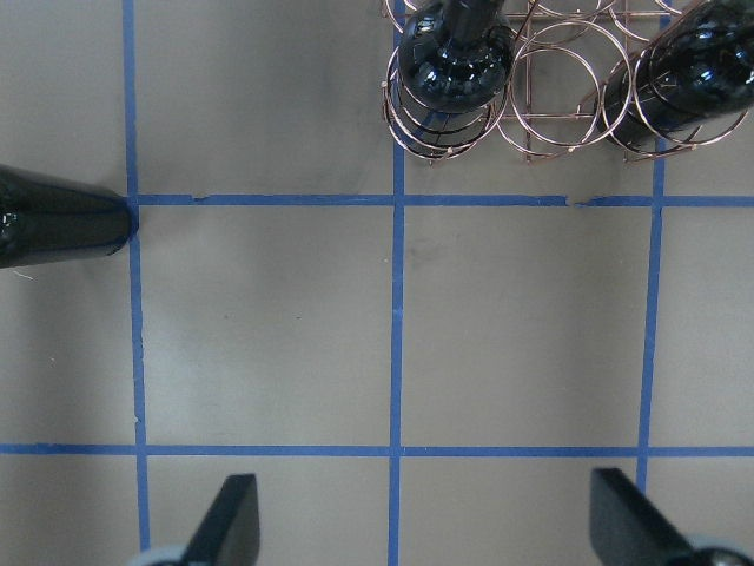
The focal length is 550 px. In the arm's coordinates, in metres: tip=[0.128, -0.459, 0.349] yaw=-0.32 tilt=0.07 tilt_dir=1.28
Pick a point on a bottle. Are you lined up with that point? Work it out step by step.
Bottle: pixel (53, 218)
Going straight down, the gripper lands at: (394, 328)
Gap right in the picture ≈ -0.239 m
Gap up in the picture ≈ 0.098 m
Picture right, in the arm's axes = (cos(yaw), sin(yaw)) = (cos(-0.32), sin(-0.32)) = (0.949, -0.315)
Picture up, in the arm's axes = (-sin(yaw), cos(yaw)) = (0.315, 0.949)
Move = gap right × picture right + gap up × picture up = -0.239 × (0.949, -0.315) + 0.098 × (0.315, 0.949) = (-0.196, 0.168) m
New position = tip + move = (0.128, -0.459) + (-0.196, 0.168) = (-0.068, -0.291) m
Length of the move = √((-0.196)² + 0.168²) = 0.258 m
Lined up (within 0.02 m)? 0.258 ≥ 0.02, so no
